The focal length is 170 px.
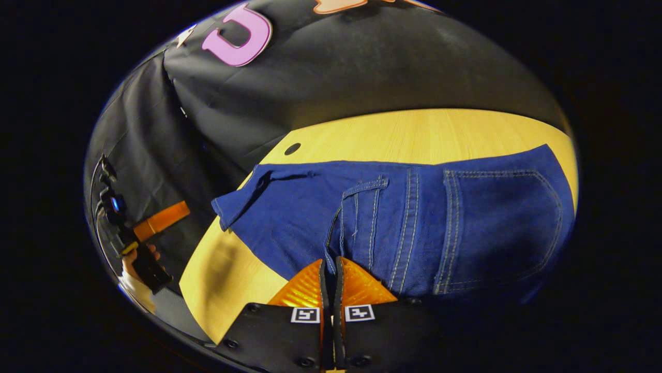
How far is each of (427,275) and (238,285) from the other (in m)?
0.264

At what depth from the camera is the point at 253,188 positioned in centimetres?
31.0

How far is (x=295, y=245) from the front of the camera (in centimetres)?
18.2

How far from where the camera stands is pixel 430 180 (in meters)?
0.142

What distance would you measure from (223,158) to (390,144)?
2.687ft

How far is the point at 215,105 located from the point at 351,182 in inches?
25.87

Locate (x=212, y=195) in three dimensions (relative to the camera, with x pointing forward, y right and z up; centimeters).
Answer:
(65.7, -58.1, -2.5)

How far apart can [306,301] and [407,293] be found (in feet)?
0.231

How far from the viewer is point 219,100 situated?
0.429m

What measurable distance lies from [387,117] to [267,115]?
40.4 centimetres

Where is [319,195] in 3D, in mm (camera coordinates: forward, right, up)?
(230, -17, -7)

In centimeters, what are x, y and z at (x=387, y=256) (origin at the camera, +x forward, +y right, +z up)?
(11.6, 4.4, -5.9)

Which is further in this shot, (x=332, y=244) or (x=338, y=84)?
(x=338, y=84)

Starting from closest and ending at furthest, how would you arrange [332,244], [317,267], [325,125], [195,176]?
[317,267] < [332,244] < [325,125] < [195,176]

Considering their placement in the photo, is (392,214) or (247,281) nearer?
(392,214)

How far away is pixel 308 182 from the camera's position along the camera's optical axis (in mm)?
260

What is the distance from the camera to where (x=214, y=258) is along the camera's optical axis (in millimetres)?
274

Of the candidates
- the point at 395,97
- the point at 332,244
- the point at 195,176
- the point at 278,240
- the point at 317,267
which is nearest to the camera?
the point at 317,267

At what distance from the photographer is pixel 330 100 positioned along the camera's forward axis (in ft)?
1.253

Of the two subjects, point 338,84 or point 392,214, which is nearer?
point 392,214

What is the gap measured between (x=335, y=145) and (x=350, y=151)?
0.184 ft

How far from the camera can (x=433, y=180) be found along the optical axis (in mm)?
141

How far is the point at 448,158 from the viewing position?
187 millimetres
